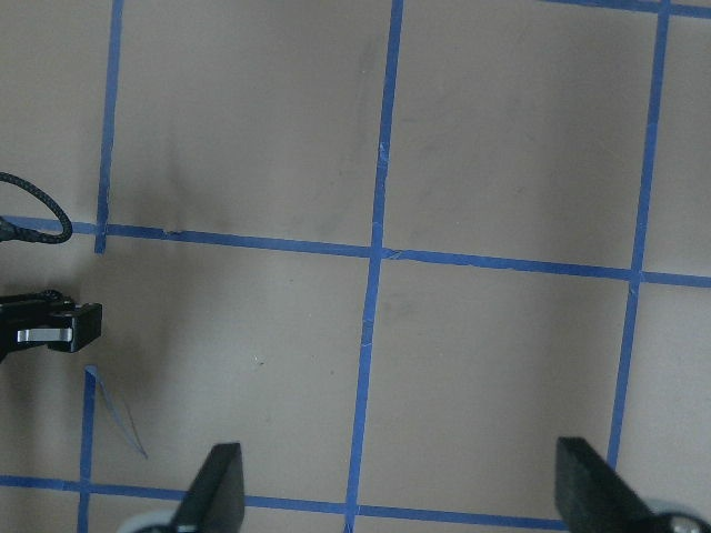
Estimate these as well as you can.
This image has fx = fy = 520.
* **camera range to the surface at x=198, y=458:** 47.7 cm
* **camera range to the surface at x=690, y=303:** 47.7 cm
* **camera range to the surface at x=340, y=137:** 46.2 cm
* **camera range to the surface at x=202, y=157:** 46.1 cm
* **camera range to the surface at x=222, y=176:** 46.2 cm
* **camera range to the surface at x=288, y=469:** 48.0 cm
